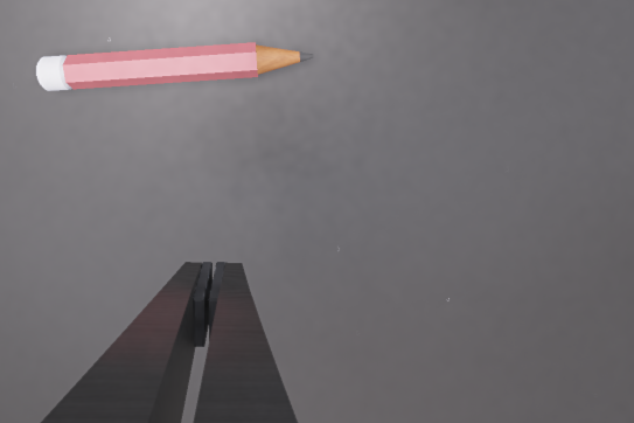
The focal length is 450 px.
* **gripper advance to level with the pencil:** 1.9 inches
* **gripper advance to level with the surface at x=326, y=78:** 2.3 inches
* **gripper advance to level with the surface at x=329, y=306:** 2.4 inches
* **fingers-to-pencil vertical offset, gripper frame:** up: 1.8 inches
* **fingertip aim correction toward the surface at x=326, y=78:** right: 1.3 inches / up: 1.6 inches
* **side offset from the jaws to the pencil:** left: 0.8 inches
* **jaw alignment to the surface at x=329, y=306:** right: 1.4 inches / down: 1.8 inches
